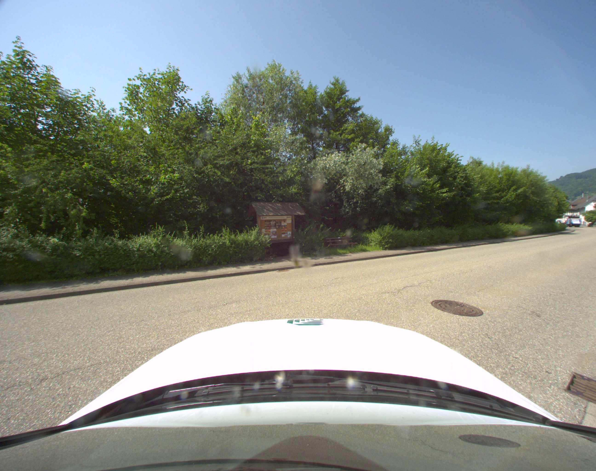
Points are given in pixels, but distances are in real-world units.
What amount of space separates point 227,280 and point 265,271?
1.59m

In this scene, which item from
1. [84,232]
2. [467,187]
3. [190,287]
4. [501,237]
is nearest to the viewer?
[190,287]

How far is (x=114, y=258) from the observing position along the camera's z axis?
6820 millimetres

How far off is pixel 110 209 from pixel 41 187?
7.76ft

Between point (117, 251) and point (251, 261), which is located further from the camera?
point (251, 261)

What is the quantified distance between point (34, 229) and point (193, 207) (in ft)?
16.1

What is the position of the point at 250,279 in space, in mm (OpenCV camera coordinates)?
(-1530, 1335, 6614)

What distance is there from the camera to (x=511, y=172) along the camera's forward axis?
29855 mm

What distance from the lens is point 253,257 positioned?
928 cm

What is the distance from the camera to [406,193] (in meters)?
15.8

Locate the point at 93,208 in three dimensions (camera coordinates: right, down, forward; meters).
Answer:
(-7.29, -0.89, 7.80)

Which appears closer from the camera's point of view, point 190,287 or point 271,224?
point 190,287

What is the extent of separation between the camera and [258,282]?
629 centimetres

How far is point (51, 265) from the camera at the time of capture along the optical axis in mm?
6102

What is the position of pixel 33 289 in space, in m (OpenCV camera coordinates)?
(-6.66, 1.35, 5.53)

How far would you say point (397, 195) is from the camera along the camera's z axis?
1656 centimetres

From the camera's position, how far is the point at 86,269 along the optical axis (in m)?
6.59

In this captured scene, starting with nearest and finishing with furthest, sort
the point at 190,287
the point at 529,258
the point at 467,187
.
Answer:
the point at 190,287, the point at 529,258, the point at 467,187

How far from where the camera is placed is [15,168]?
20.6ft

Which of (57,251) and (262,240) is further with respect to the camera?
(262,240)

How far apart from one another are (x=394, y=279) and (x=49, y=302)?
812cm

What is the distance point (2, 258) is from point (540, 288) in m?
13.4

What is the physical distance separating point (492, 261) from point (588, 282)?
3.21 meters
